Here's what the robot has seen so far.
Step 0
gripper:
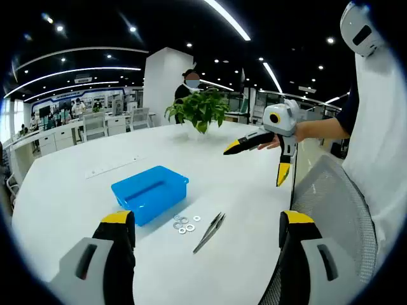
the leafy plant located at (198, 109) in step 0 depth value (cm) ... 75.4
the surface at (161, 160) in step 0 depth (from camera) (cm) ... 54.4
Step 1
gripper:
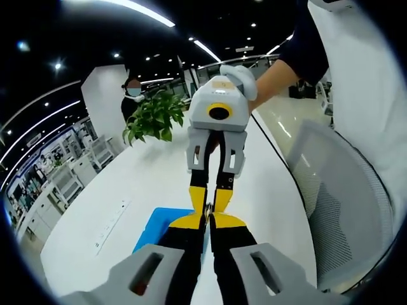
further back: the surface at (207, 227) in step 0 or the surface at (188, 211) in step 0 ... surface at (188, 211) in step 0
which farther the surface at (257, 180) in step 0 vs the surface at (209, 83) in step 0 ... surface at (209, 83) in step 0
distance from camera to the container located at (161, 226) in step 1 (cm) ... 30.6
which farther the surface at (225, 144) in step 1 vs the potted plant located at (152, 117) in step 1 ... potted plant located at (152, 117) in step 1
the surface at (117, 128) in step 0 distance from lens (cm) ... 219.8
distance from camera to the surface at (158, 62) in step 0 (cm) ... 283.8
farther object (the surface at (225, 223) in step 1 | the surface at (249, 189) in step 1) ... surface at (249, 189) in step 1
